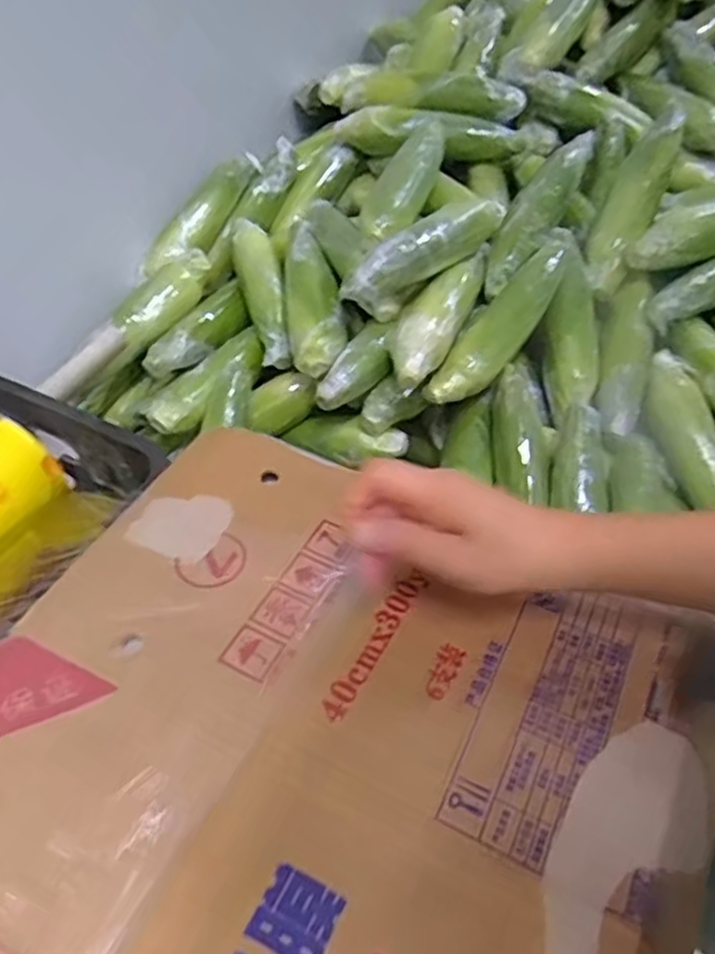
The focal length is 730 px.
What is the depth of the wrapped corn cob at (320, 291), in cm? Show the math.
Endpoints: (299, 220), (320, 377)
Physical span ≈ 18.3 cm
Apparent span = √((320 − 299)² + (377 − 220)²) = 158 px
Depth = focal length × physical span ÷ apparent span = 730 × 18.3 ÷ 158 = 84.6 cm
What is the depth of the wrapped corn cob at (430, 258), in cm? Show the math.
Endpoints: (357, 304), (490, 200)
Physical span ≈ 19.0 cm
Apparent span = √((490 − 357)² + (304 − 200)²) = 169 px
Depth = focal length × physical span ÷ apparent span = 730 × 19.0 ÷ 169 = 82.1 cm
